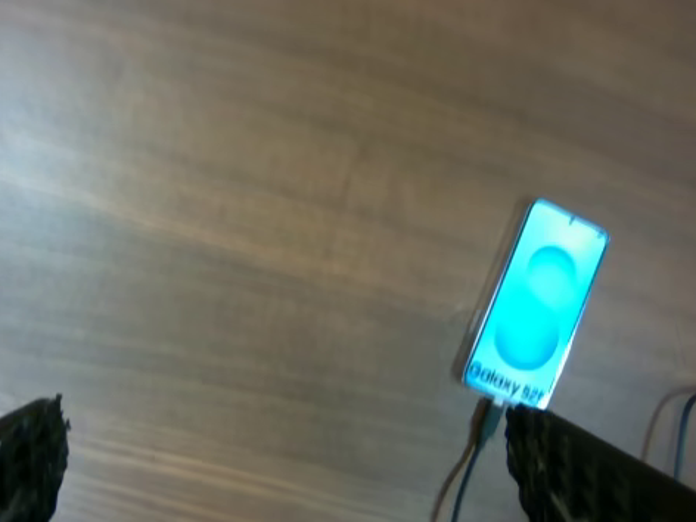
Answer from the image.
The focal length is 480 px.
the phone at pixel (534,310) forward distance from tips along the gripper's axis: 0.225 m
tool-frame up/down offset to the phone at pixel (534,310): 0.115 m down
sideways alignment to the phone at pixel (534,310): 0.173 m right
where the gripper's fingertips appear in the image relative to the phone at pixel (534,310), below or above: below
